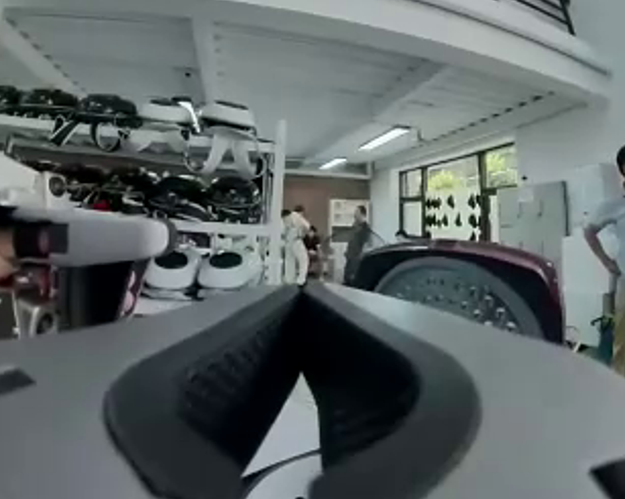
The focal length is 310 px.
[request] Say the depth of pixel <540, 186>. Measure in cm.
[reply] Close to 286.8 centimetres.
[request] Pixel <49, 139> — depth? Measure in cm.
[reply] 117.3 centimetres.
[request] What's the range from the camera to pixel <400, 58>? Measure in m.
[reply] Close to 2.253 metres.
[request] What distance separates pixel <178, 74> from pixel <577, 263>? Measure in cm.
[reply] About 440.0 centimetres.
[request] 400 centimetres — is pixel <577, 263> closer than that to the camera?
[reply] yes
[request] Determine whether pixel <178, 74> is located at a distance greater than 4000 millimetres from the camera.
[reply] no
